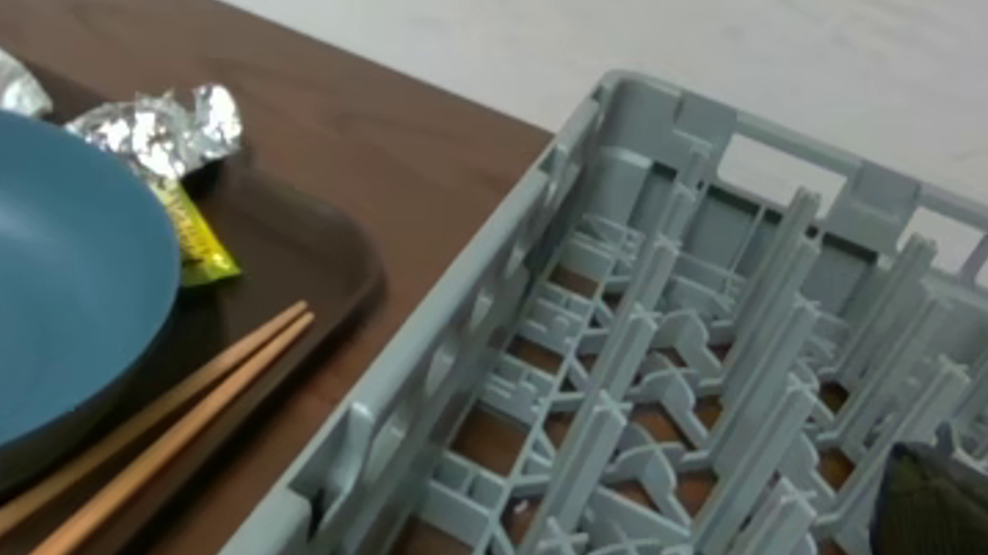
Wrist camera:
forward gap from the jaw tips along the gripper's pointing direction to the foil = 0.34 m
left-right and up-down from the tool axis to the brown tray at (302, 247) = 0.06 m to the left, then 0.13 m down
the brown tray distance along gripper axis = 0.31 m
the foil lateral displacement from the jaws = 0.13 m to the left
